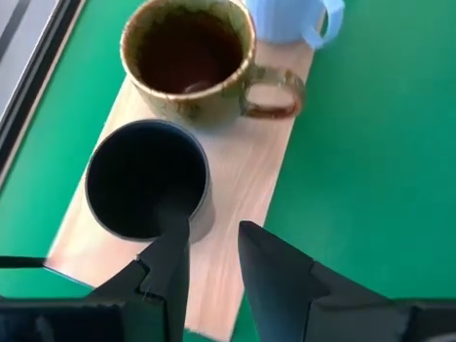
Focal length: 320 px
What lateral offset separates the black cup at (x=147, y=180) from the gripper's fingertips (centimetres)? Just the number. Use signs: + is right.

-4.4

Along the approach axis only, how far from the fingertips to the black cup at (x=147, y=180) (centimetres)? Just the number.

16.1

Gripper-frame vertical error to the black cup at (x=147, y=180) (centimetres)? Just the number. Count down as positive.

4.0

